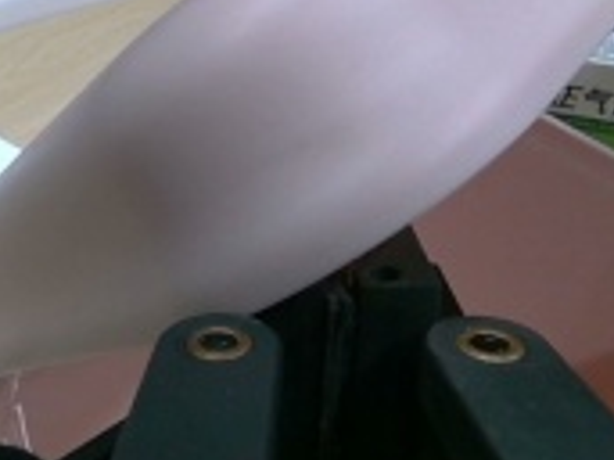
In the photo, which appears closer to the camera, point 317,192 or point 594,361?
point 317,192

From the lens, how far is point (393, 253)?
3.57 inches

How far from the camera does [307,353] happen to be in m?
0.09

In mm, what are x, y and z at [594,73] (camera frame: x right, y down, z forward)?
(138, -76, 385)

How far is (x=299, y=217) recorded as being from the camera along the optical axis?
7.6 cm

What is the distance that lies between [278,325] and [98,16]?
45.0 cm

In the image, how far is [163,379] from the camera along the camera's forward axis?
0.225 ft

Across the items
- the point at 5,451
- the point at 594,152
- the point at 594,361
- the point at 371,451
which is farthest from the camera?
the point at 594,361

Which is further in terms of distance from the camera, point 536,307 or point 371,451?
point 536,307

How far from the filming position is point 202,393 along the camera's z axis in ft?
0.22

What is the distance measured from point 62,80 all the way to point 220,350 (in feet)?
1.33

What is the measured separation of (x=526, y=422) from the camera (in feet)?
0.22

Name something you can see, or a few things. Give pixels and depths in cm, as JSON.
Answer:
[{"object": "pink underside", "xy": [378, 91], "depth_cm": 7.3}]

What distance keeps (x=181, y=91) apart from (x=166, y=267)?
21 mm

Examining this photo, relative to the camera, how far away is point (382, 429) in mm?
86

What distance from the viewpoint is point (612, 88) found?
39.0 centimetres

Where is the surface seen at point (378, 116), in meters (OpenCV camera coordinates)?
(0.006, -0.011, 0.073)
